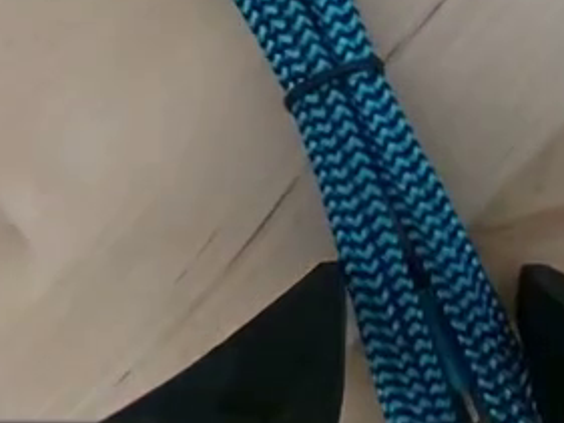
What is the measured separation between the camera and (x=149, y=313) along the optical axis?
11.9 cm

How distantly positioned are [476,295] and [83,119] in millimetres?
73

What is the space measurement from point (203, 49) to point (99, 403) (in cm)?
6.5

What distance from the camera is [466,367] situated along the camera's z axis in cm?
10.4

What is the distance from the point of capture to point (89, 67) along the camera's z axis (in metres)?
0.117

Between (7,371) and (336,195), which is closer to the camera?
(336,195)

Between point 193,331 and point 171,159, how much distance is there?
3.0 cm

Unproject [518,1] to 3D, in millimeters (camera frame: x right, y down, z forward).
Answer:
(37, -33, 98)

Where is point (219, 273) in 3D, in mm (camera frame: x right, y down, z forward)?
(-10, 10, 115)

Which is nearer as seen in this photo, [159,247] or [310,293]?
[310,293]

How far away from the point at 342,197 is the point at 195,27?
3.9 cm

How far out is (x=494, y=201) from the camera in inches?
4.02

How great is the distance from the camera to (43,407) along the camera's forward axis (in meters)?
0.125

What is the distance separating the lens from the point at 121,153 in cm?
11.7

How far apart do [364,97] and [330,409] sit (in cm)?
4.6

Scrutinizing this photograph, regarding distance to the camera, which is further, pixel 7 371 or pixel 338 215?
pixel 7 371

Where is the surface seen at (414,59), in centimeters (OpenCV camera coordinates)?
(2.1, -2.5, 10.3)

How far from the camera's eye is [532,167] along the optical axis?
3.94 inches

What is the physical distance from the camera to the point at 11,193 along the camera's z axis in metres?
0.123

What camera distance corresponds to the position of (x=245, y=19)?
10.4 centimetres
